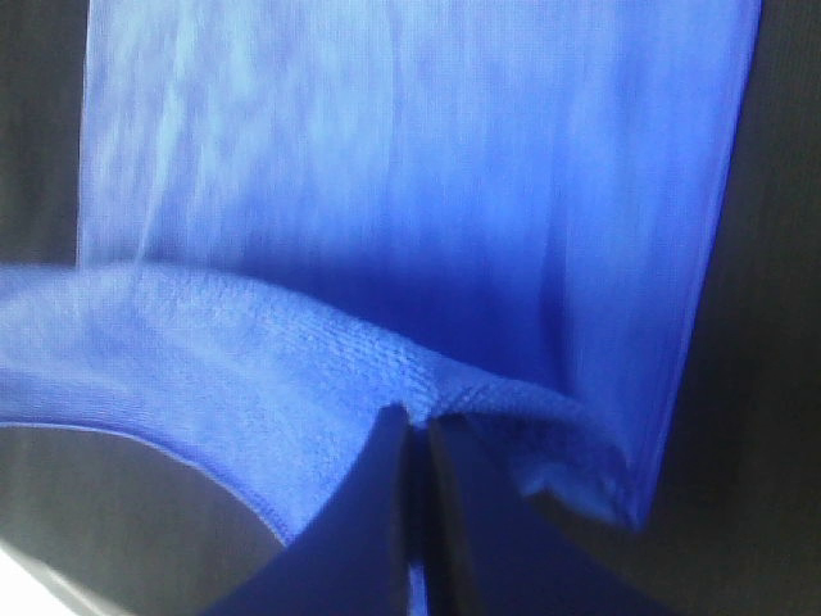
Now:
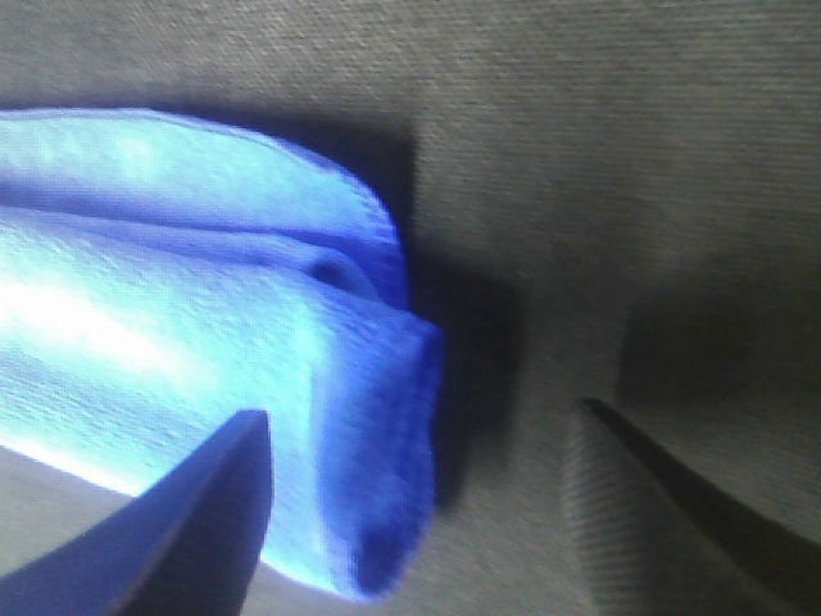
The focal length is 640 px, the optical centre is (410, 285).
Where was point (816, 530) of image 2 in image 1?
out of view
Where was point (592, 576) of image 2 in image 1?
on the gripper
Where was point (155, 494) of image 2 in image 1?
on the gripper
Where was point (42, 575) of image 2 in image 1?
on the gripper
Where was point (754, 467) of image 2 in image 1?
out of view
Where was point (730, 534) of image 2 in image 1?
on the gripper
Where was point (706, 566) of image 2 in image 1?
on the gripper
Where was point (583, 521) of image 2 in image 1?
on the gripper
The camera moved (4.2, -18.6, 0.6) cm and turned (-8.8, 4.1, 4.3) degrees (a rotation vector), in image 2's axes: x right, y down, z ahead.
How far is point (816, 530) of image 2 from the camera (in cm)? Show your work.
In image 1: out of view, so can't triangulate
Depth by eye ≈ 12.2 cm
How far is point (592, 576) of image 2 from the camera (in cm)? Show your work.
In image 1: it moves with the camera, so can't triangulate
Depth by eye ≈ 11.1 cm
